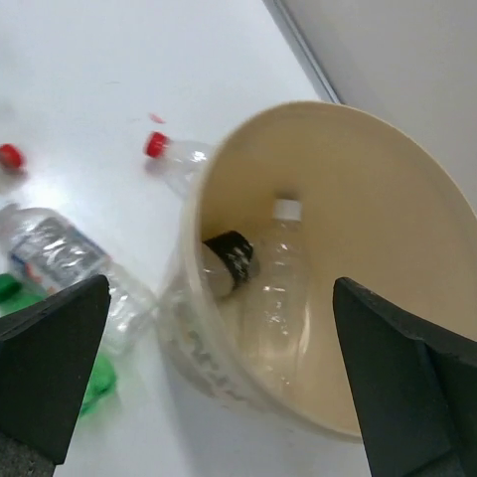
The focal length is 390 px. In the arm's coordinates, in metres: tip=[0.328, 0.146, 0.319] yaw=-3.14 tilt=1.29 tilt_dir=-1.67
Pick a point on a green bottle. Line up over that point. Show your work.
Green bottle: pixel (8, 293)
Spot straight below the gripper: (134, 359)
Offset right in the picture ≈ -0.130 m
Offset up in the picture ≈ 0.054 m
Picture right, in the arm's axes = (cos(yaw), sin(yaw)) = (cos(-3.14), sin(-3.14)) = (-1.000, -0.002)
Picture up, in the arm's axes = (-sin(yaw), cos(yaw)) = (0.002, -1.000)
Move = offset right × picture right + offset up × picture up = -0.130 × (-1.000, -0.002) + 0.054 × (0.002, -1.000) = (0.130, -0.054) m
New position = tip + move = (0.328, 0.146) + (0.130, -0.054) = (0.458, 0.092) m
Length of the move = √(0.130² + (-0.054)²) = 0.141 m
Lined up before the move (within 0.02 m)? 0.141 ≥ 0.02, so no
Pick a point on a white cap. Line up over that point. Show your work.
White cap: pixel (288, 209)
Spot straight below the gripper: (134, 359)
Offset right in the picture ≈ 0.130 m
Offset up in the picture ≈ 0.145 m
Picture right, in the arm's axes = (cos(yaw), sin(yaw)) = (cos(-3.14), sin(-3.14)) = (-1.000, -0.002)
Picture up, in the arm's axes = (-sin(yaw), cos(yaw)) = (0.002, -1.000)
Move = offset right × picture right + offset up × picture up = 0.130 × (-1.000, -0.002) + 0.145 × (0.002, -1.000) = (-0.130, -0.145) m
New position = tip + move = (0.328, 0.146) + (-0.130, -0.145) = (0.198, 0.001) m
Length of the move = √((-0.130)² + (-0.145)²) = 0.195 m
Lined up before the move (within 0.02 m)? 0.195 ≥ 0.02, so no
